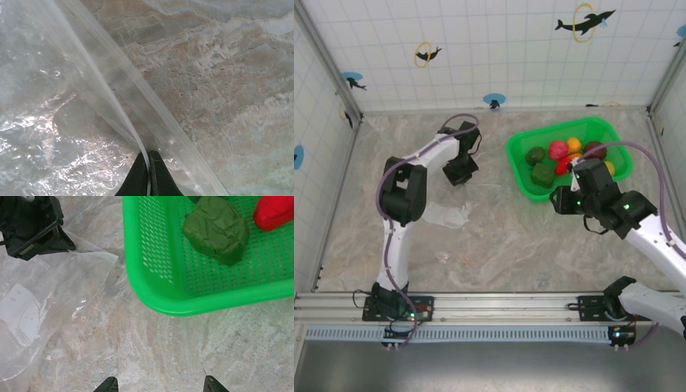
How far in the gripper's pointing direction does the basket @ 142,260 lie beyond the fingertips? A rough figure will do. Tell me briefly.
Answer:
To be level with the basket @ 142,260, the gripper must still advance 7 in.
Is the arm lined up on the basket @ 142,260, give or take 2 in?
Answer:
yep
